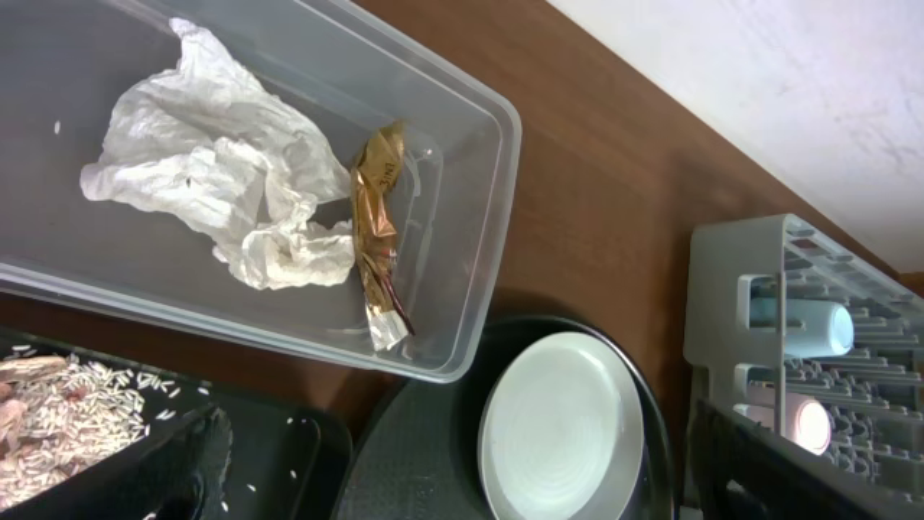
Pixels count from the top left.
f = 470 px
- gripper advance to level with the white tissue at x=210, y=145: 0.195 metres
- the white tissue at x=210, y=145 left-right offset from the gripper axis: 0.143 metres left
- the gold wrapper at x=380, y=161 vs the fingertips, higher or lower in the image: higher
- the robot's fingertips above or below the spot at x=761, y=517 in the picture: above
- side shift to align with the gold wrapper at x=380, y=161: 0.058 metres left
